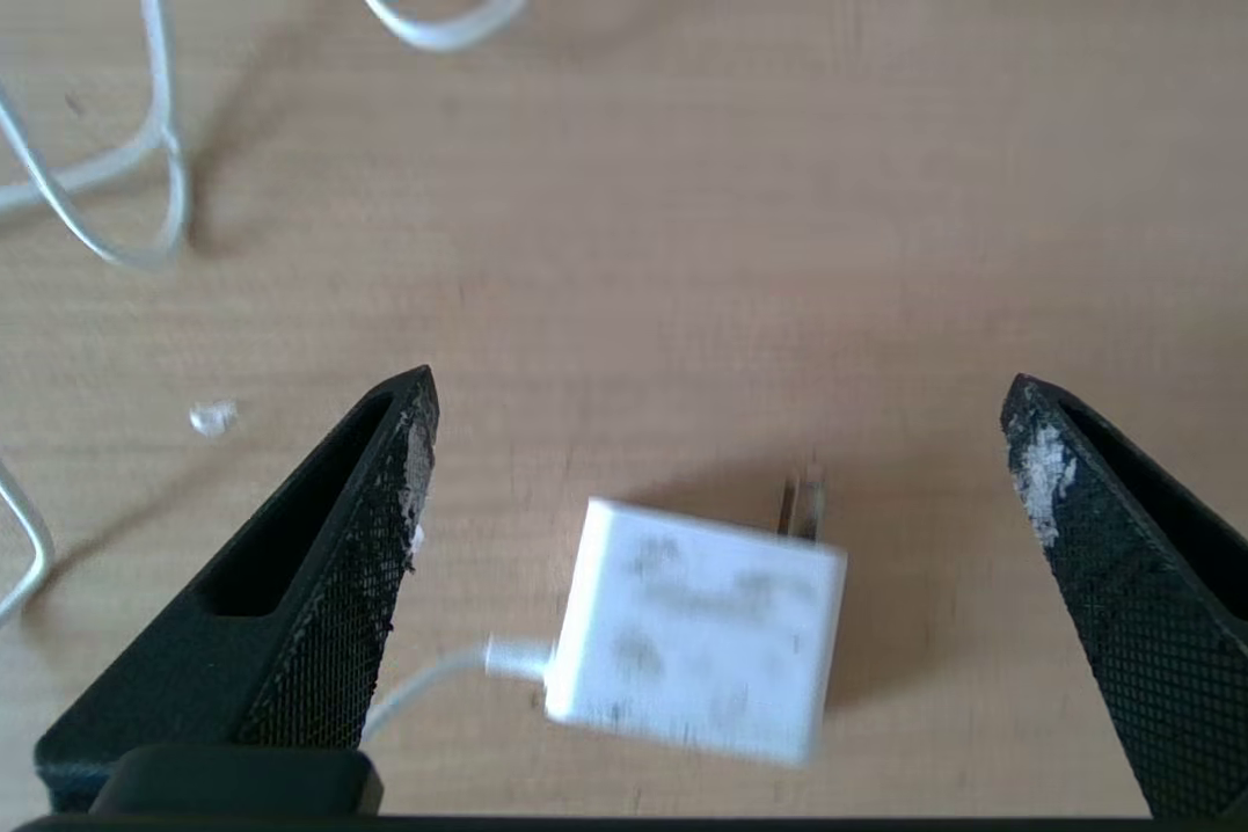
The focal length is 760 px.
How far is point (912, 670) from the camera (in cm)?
17.6
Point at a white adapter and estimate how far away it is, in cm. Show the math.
Position in the image: (691, 658)
Edges: (567, 608), (830, 660)
Span in pixels = √((830 − 567)² + (660 − 608)²) = 268 px
Real span ≈ 5.1 cm
Distance from the camera = focal length × real span / span in pixels = 760 × 5.1 / 268 = 14.5 cm
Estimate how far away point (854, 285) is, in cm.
18.9
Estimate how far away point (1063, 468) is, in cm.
9.8
